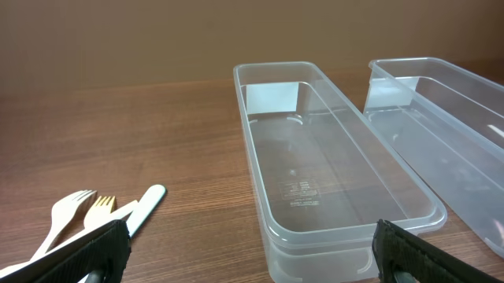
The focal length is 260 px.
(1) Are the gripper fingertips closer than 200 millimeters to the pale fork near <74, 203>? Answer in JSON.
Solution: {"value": false}
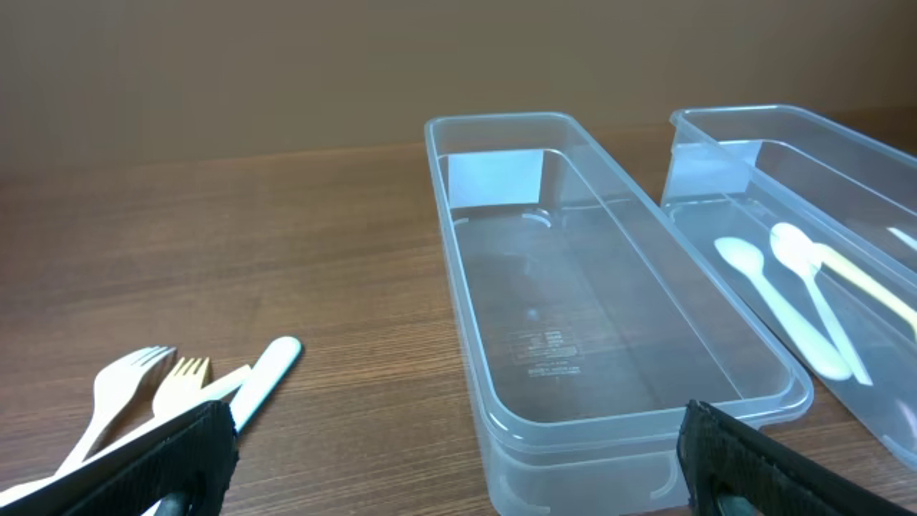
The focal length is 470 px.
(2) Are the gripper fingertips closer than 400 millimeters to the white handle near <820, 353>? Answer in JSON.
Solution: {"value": true}
